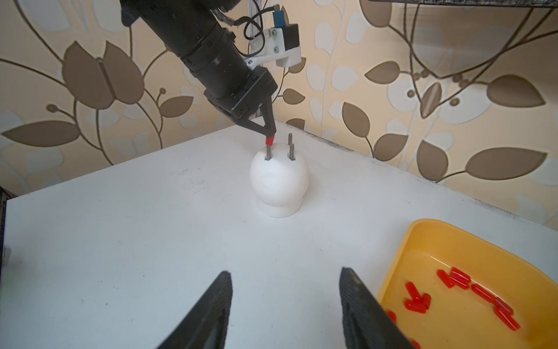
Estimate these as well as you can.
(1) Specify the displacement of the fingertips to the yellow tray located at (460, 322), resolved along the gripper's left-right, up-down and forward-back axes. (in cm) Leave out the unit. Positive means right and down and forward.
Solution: (22.1, 18.3, 8.0)
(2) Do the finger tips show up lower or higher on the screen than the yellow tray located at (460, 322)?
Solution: higher
